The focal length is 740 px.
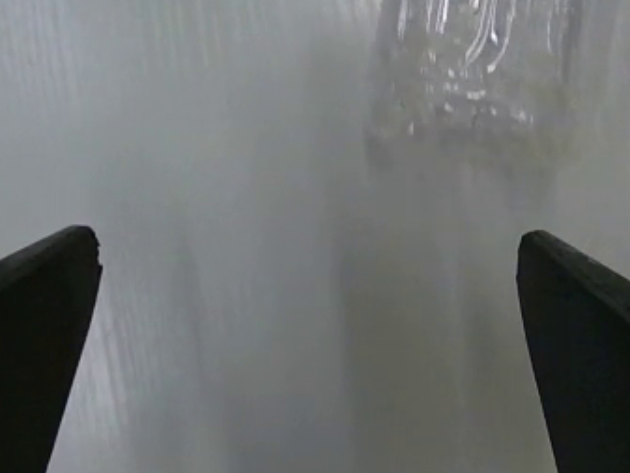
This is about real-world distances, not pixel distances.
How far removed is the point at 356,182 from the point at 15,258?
13.0cm

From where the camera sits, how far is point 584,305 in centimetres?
11.1

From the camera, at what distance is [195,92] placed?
233mm

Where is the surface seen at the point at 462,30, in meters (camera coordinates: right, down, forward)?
(0.046, -0.064, 0.221)

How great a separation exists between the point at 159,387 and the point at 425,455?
3.68 inches

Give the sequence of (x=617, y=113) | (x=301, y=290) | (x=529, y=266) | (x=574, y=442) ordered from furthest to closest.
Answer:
(x=301, y=290), (x=617, y=113), (x=529, y=266), (x=574, y=442)

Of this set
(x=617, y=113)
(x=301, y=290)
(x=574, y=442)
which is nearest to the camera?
(x=574, y=442)

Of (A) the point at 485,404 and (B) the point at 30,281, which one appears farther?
(A) the point at 485,404

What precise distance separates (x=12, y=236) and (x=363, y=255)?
0.387 feet

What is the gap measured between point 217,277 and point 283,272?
0.022 meters

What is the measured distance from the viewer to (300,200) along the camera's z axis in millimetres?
240

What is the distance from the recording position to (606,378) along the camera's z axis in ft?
0.336

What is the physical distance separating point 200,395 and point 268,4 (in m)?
0.133

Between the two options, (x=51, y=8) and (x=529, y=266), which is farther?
(x=51, y=8)

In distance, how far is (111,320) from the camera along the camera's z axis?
25.5cm

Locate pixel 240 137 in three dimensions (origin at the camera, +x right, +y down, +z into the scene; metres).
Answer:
(-0.024, -0.032, 0.236)

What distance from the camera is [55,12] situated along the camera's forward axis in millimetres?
230

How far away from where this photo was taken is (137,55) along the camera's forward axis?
9.12 inches

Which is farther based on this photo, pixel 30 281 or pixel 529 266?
pixel 529 266

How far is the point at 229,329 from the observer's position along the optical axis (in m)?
0.253

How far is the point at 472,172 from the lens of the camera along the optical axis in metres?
0.233

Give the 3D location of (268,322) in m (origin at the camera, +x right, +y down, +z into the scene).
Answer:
(-0.015, 0.028, 0.251)

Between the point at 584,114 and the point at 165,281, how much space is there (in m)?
0.147
